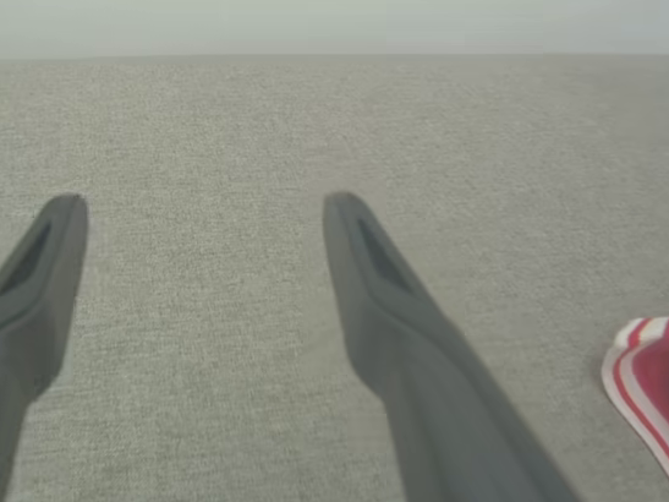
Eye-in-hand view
> How far away does point (289, 452) sit from the point where this was shot?
21.8 cm
> depth from camera for point (466, 168)
35.9 cm
> How much is the distance from point (595, 472) to point (199, 339)?
15.1 cm
> quick q: point (236, 475) farther from cam than point (109, 218)? (yes/no)
No
> Any idea how far point (466, 168) is from point (289, 452)?
20.5 cm
> Using depth, how far is point (264, 429) from point (236, 475)?
2.0 cm
